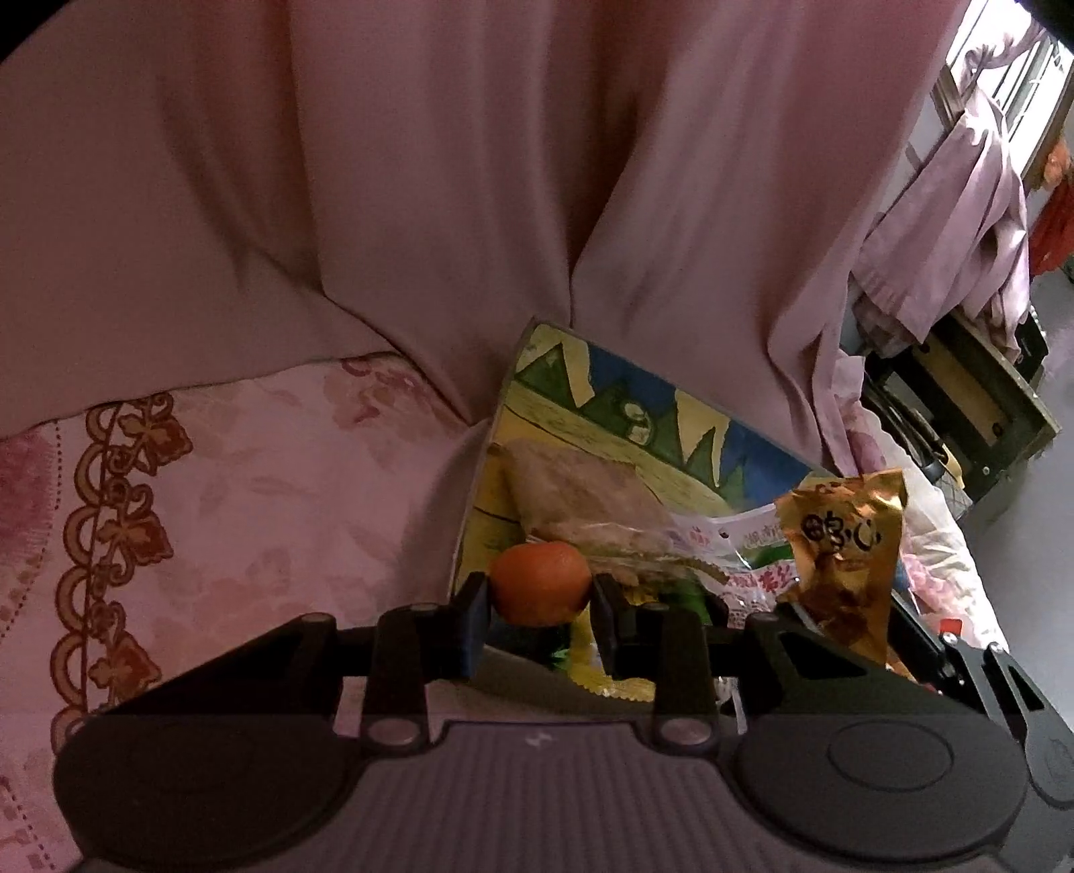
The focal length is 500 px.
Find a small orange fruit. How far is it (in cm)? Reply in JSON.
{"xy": [538, 583], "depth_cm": 13.3}
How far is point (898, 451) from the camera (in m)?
0.469
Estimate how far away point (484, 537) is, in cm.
22.4
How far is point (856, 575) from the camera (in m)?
0.175
